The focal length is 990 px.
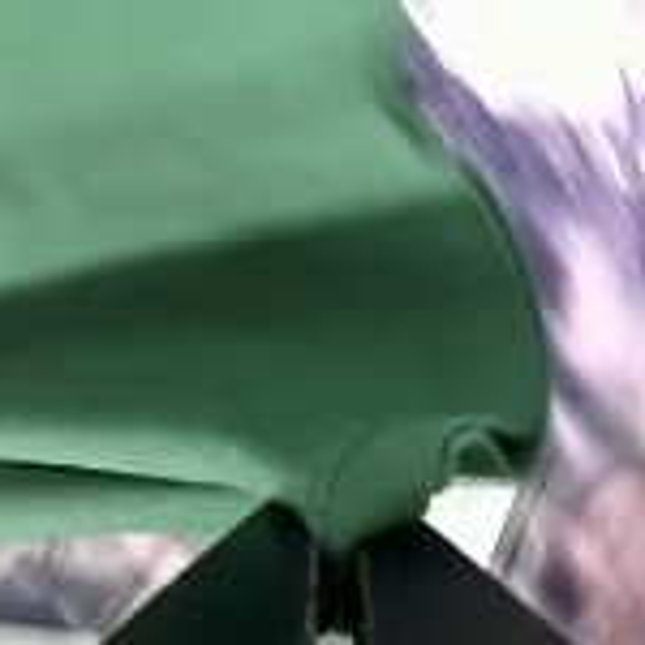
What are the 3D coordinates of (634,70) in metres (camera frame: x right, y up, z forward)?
(0.054, 0.044, 0.175)

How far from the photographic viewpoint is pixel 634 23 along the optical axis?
17.1cm

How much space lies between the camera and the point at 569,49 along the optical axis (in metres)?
0.177

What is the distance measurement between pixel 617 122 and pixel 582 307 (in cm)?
4.1

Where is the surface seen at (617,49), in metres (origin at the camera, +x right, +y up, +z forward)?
(0.051, 0.047, 0.174)

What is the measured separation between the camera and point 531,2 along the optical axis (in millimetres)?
174

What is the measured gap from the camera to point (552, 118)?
0.185 meters

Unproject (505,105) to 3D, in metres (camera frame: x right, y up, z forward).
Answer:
(0.034, 0.041, 0.187)

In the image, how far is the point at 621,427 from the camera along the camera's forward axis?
0.218 metres

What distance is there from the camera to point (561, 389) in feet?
0.716

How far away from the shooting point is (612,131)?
0.182m

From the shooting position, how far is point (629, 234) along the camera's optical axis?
19.2 centimetres

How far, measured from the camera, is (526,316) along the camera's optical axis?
21.1 centimetres
